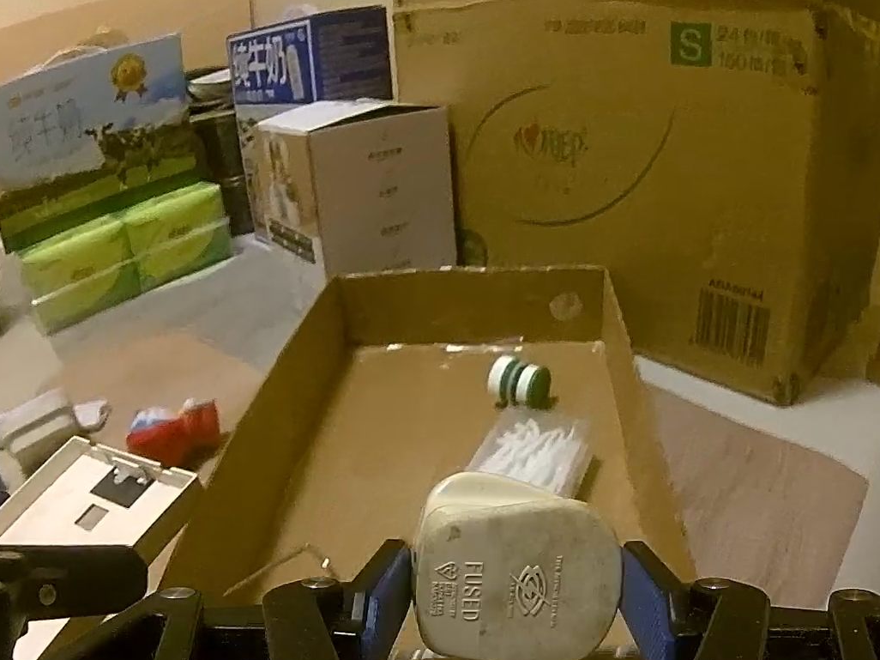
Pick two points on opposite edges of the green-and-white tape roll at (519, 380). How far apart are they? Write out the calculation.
True span ≈ 4.2 cm
Edges: (487, 380), (551, 384)
Span in pixels = √((551 − 487)² + (384 − 380)²) = 64 px
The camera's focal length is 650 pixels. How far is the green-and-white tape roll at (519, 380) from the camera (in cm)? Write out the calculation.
Distance = focal length × true span / span in pixels = 650 × 4.2 / 64 = 42.7 cm
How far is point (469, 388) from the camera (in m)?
0.46
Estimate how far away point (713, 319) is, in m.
0.43
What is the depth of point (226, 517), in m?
0.29
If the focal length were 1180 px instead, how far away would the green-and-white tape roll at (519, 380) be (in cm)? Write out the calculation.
Distance = focal length × true span / span in pixels = 1180 × 4.2 / 64 = 77.4 cm
